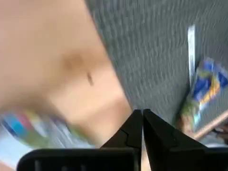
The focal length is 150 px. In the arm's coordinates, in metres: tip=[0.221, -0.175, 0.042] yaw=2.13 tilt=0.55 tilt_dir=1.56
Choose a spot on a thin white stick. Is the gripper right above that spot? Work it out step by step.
Thin white stick: pixel (191, 47)
Where the gripper would land: (111, 77)
Error right in the picture: about 0.096 m
Error up in the picture: about 0.014 m
Picture right, in the arm's axes = (cos(yaw), sin(yaw)) = (cos(2.13), sin(2.13)) = (-0.531, 0.848)
Picture up, in the arm's axes = (-sin(yaw), cos(yaw)) = (-0.848, -0.531)
Move = error right * picture right + error up * picture up = 0.096 * (-0.531, 0.848) + 0.014 * (-0.848, -0.531) = (-0.063, 0.074) m
New position = tip + move = (0.221, -0.175) + (-0.063, 0.074) = (0.158, -0.101) m
Distance to move = sqrt((-0.063)^2 + 0.074^2) = 0.097 m
Lined up (within 0.02 m)? 0.097 >= 0.02, so no
